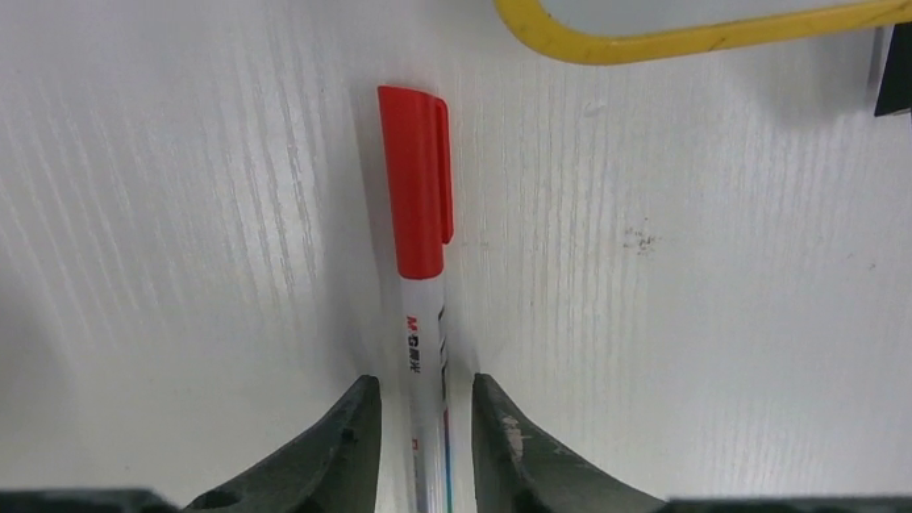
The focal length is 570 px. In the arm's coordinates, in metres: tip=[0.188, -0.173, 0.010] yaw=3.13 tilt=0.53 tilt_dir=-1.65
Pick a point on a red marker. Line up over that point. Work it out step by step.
Red marker: pixel (412, 111)
Where the gripper would land: (424, 388)
Offset right in the picture: about -0.002 m
Offset up in the picture: about 0.068 m
Picture right, in the arm's axes = (cos(yaw), sin(yaw)) = (cos(3.13), sin(3.13)) = (-1.000, 0.012)
Picture up, in the arm's axes = (-sin(yaw), cos(yaw)) = (-0.012, -1.000)
Move = offset right * picture right + offset up * picture up = -0.002 * (-1.000, 0.012) + 0.068 * (-0.012, -1.000) = (0.001, -0.068) m
Goal = tip + move = (0.188, -0.173) + (0.001, -0.068) = (0.189, -0.241) m
Distance to move = sqrt(0.001^2 + (-0.068)^2) = 0.068 m
Lined up before the move (within 0.02 m)? 0.068 >= 0.02, so no
